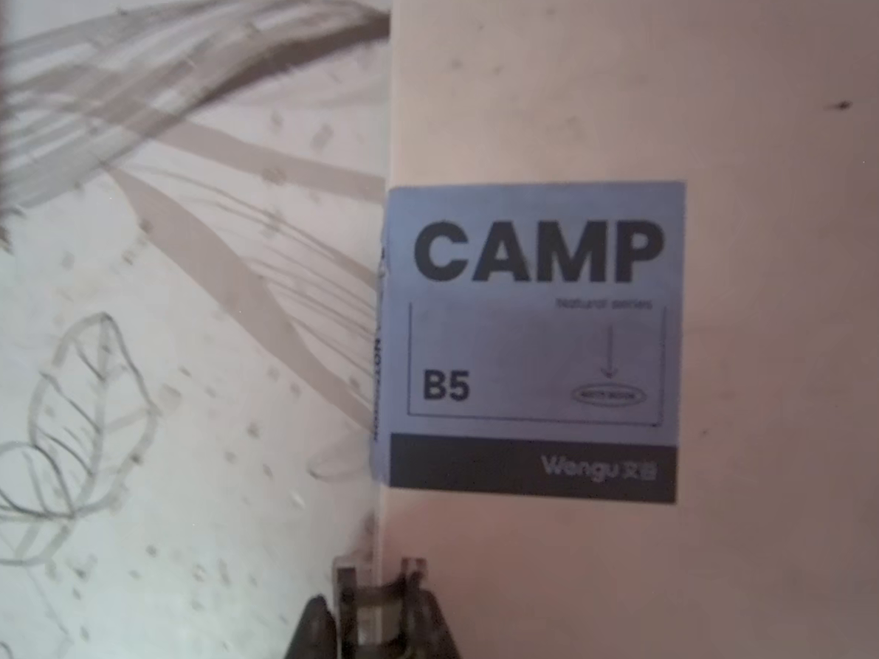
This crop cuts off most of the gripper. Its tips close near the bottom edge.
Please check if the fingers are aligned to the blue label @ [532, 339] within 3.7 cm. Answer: No
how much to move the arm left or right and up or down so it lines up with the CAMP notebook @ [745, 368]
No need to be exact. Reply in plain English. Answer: Lining the jaws up with the CAMP notebook @ [745, 368] requires a translation of 7 cm to the right and 4 cm up.
